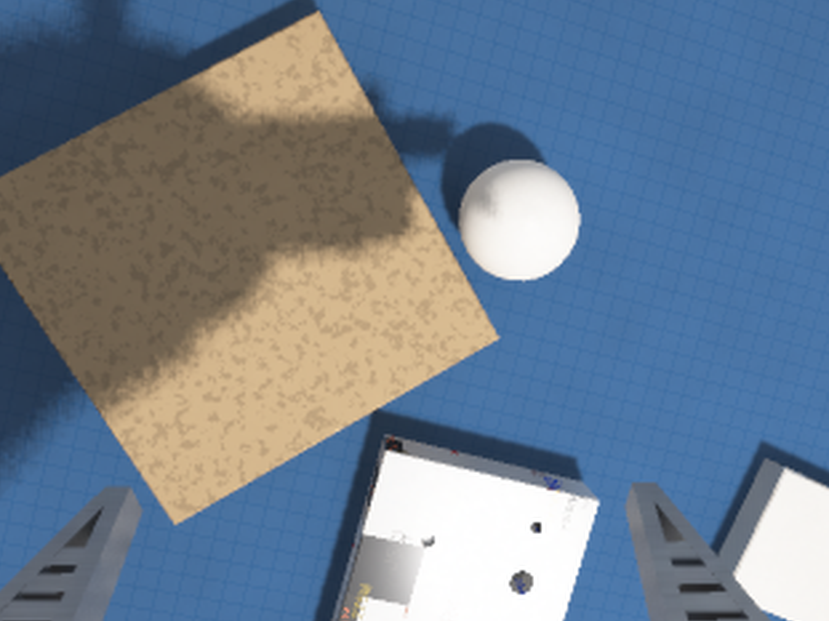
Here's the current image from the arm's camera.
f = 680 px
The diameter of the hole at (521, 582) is 10 millimetres.
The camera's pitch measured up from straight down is 7°.
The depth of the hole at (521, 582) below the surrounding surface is 12 millimetres.
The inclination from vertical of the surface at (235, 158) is 90°.
